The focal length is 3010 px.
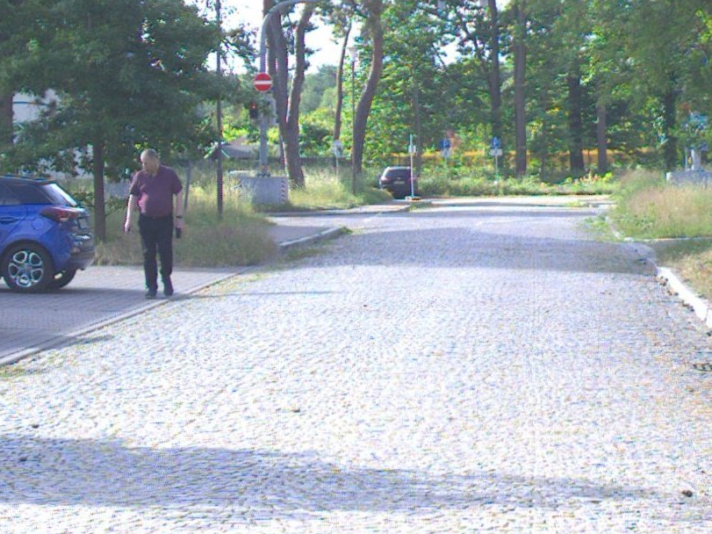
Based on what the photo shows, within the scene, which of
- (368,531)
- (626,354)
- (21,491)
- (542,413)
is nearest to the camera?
(368,531)

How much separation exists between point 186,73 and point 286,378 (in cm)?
2866

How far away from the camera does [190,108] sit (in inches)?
1930

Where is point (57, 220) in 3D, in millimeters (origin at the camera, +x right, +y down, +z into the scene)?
(-3708, -568, 37495)

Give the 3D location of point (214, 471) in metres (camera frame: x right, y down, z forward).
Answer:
(-0.70, 1.01, 15.08)

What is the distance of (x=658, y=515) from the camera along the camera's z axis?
12.9 meters

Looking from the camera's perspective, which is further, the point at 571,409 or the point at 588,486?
the point at 571,409

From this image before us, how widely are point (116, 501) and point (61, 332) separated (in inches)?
607

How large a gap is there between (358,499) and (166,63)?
36.4 meters

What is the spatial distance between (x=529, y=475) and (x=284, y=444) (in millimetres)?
2207

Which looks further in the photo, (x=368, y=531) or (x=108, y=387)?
(x=108, y=387)

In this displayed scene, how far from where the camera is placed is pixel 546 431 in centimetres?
1713

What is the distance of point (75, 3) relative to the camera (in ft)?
161

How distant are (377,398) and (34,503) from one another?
608cm

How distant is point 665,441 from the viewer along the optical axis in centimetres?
1661

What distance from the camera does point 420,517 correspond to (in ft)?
42.0

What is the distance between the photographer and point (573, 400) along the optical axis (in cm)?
1936

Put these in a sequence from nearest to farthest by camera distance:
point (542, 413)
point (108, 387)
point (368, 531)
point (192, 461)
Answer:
point (368, 531), point (192, 461), point (542, 413), point (108, 387)

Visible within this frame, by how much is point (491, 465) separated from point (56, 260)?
75.1 ft

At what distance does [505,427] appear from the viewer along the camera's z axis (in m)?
17.4

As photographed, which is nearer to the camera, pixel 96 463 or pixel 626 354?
pixel 96 463

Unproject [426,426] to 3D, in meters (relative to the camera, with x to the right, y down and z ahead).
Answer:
(0.41, 0.92, 17.47)

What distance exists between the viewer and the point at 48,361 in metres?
25.4
